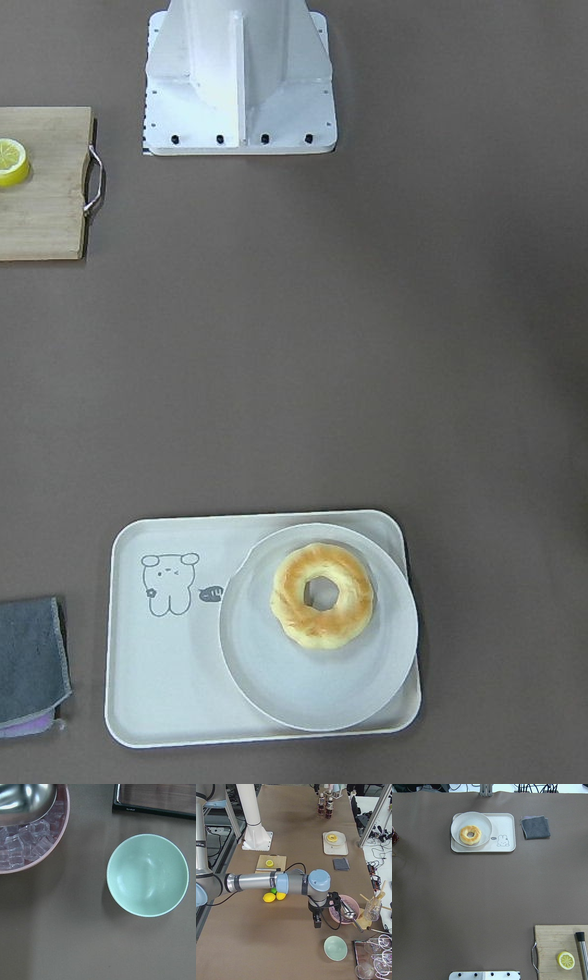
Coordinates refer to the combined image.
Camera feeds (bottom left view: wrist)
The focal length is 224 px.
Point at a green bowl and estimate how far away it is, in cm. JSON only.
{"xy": [147, 875], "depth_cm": 40.9}
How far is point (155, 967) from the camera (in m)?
0.409
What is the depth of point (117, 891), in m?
0.389
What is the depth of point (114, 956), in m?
0.405
